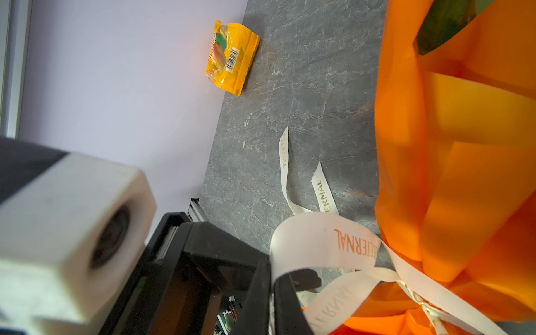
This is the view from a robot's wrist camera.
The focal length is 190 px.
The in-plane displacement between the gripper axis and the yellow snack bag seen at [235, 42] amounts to 7 centimetres left and 12 centimetres up.
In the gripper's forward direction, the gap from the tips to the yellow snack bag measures 41 centimetres.
